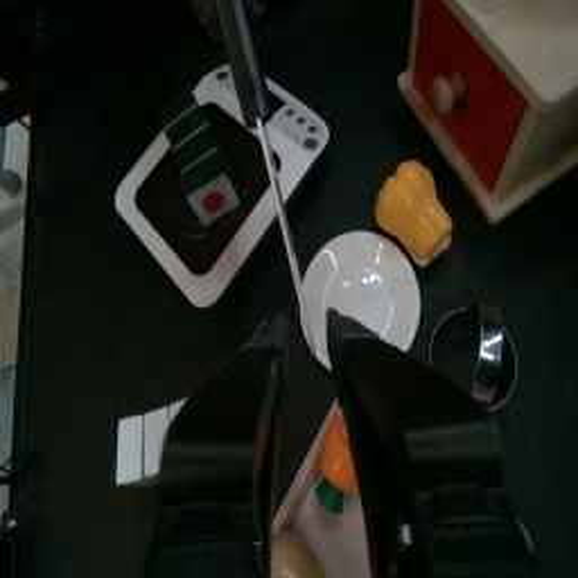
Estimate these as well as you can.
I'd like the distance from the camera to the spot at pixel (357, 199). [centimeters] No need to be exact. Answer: Somewhere near 34 cm.
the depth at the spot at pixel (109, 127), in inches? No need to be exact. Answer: Looks like 18 in.
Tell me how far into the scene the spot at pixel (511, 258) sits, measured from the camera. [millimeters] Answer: Maybe 290 mm.
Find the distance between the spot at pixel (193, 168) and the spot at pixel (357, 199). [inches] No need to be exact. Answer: About 6 in.
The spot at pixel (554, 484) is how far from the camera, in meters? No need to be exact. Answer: Somewhere near 0.24 m.
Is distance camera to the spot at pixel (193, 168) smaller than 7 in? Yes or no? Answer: no
